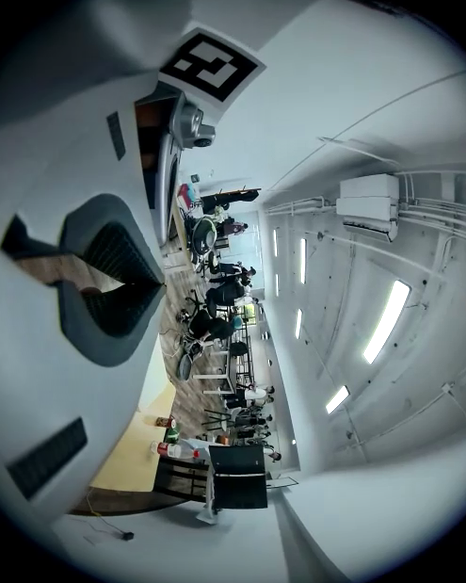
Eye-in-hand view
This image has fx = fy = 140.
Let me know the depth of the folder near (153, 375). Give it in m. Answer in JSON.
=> {"estimate_m": 0.55}
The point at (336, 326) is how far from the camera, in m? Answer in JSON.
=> {"estimate_m": 2.99}
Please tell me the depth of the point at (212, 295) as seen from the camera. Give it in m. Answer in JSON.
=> {"estimate_m": 2.94}
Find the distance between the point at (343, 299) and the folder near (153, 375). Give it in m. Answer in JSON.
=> {"estimate_m": 3.50}
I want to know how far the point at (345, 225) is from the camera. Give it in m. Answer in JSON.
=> {"estimate_m": 1.65}
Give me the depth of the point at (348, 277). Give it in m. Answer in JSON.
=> {"estimate_m": 2.41}
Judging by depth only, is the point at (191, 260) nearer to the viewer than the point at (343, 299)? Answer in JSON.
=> {"estimate": true}
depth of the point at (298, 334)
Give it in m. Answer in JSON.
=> {"estimate_m": 4.46}
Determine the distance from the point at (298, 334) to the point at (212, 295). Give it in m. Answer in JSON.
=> {"estimate_m": 3.37}
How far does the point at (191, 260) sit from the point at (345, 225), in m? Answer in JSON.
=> {"estimate_m": 2.21}
